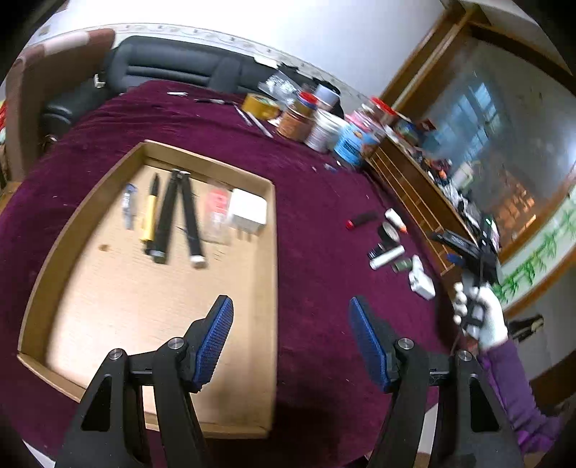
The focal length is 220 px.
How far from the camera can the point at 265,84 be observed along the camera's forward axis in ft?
3.749

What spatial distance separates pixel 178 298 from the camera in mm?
177

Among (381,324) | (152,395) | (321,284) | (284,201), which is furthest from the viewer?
(284,201)

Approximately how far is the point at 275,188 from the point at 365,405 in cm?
34.3

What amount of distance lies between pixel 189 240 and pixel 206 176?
11.7 cm

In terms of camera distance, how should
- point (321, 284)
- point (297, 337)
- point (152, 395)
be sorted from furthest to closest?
point (321, 284), point (297, 337), point (152, 395)

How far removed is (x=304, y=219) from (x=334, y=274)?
0.100 meters

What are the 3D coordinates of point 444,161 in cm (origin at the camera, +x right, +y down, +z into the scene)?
(91.4, -48.2, 100.6)

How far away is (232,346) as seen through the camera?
176 mm

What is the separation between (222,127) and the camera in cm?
41.9

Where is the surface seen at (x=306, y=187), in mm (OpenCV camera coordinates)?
(34, -107, 415)

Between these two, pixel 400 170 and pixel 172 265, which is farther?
pixel 400 170

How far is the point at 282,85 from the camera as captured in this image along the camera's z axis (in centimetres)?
116.5

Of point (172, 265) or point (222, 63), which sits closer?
point (172, 265)

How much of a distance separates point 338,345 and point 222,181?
0.258 meters

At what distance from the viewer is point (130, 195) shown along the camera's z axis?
0.210 meters

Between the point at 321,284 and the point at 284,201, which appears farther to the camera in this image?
the point at 284,201

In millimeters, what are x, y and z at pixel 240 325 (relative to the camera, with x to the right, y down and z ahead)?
(-45, 77, 193)

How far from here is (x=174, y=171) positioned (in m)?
0.252

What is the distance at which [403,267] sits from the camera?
1.282 feet

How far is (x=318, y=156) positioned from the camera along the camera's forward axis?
547 millimetres

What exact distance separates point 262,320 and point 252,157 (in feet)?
1.033

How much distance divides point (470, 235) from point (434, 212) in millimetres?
238
